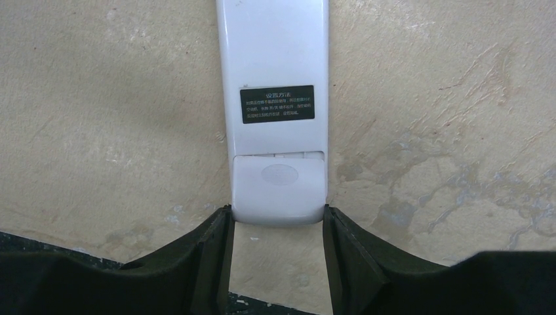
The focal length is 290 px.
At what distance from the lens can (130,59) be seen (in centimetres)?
15.0

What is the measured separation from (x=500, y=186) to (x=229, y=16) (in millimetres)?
197

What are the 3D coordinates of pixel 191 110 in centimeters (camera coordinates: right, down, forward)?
(-5.1, -2.8, 15.9)

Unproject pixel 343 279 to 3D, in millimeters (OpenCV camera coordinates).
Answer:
(20, 40, 95)

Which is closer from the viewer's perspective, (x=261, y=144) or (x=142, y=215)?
(x=261, y=144)

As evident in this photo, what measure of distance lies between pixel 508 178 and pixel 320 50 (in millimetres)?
153

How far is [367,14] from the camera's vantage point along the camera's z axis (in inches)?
6.07

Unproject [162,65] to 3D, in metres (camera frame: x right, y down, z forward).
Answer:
(-0.065, -0.051, 0.152)

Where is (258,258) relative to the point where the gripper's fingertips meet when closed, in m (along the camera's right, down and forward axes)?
(-0.014, 0.037, 0.036)

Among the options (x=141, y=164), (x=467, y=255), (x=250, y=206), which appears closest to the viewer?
(x=250, y=206)

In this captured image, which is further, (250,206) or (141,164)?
(141,164)

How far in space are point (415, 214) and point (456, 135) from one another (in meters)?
0.056

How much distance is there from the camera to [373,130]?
0.170 metres

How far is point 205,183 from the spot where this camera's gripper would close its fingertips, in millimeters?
51

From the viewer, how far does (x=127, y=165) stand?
163 mm

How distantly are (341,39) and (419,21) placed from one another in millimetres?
46

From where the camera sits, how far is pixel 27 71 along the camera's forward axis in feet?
0.482

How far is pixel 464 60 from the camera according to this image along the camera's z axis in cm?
16.5

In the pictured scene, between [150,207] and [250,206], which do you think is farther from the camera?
[150,207]

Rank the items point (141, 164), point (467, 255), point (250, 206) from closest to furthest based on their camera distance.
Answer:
point (250, 206) < point (141, 164) < point (467, 255)

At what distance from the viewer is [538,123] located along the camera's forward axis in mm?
178

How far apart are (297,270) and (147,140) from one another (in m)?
0.124

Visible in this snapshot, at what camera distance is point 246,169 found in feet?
0.486

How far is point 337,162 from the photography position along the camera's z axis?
173 millimetres

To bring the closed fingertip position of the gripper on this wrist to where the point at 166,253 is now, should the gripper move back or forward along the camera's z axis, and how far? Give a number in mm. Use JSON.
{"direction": "back", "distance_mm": 64}

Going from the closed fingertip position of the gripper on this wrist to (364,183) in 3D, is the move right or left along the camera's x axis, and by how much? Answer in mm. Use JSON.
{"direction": "right", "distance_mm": 52}

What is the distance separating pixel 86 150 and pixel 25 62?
5.2 centimetres
